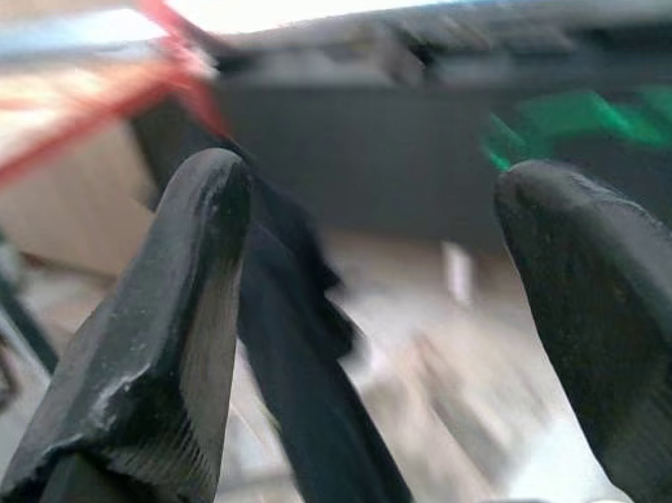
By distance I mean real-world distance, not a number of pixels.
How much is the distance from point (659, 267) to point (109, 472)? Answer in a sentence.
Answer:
Point (109, 472) lies at a distance from point (659, 267) of about 7.1 centimeters.
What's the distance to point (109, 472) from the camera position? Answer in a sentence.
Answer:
The distance between the lens and point (109, 472) is 6.3 centimeters.
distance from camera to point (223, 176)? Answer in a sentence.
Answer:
Looking through the camera, point (223, 176) is about 8.3 centimeters away.
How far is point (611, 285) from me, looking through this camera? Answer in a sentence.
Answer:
In camera coordinates, point (611, 285) has a depth of 6.7 centimeters.
